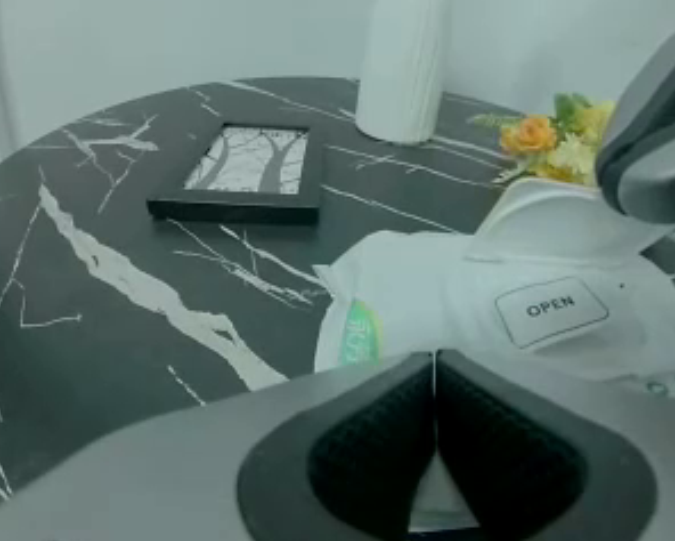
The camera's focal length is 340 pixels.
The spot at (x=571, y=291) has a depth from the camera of 0.122 m.
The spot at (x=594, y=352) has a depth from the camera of 0.112 m.
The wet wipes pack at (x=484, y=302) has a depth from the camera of 0.130 m.
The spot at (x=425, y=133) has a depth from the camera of 0.345 m.
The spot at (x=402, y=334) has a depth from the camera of 0.131 m.
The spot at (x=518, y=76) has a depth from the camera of 0.576 m.
